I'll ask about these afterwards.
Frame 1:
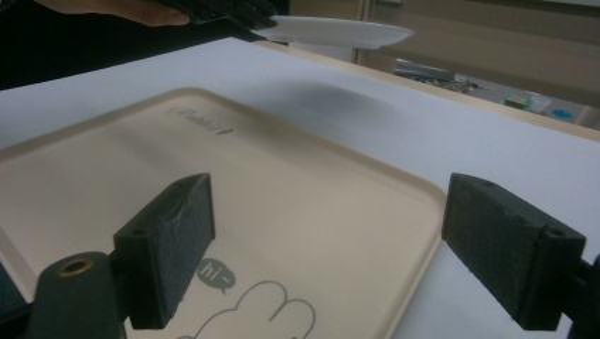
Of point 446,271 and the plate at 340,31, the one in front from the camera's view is point 446,271.
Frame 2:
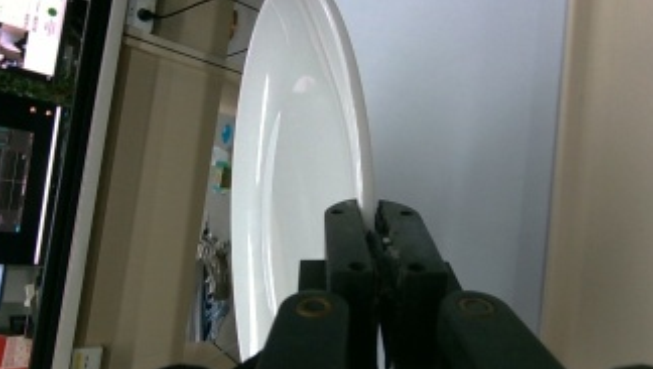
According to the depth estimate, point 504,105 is 22.5 cm from the camera.
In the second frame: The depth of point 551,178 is 19.8 cm.
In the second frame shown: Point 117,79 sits 143.5 cm from the camera.
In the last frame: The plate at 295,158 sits 20.7 cm from the camera.
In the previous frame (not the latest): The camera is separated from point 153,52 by 61.3 cm.
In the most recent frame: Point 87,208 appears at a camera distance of 123.9 cm.
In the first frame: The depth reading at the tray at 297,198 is 27.0 cm.
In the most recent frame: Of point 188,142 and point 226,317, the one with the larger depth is point 226,317.
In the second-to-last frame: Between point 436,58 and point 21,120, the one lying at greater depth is point 436,58.
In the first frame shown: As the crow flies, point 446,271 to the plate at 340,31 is 23.3 cm.
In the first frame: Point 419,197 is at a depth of 27.5 cm.
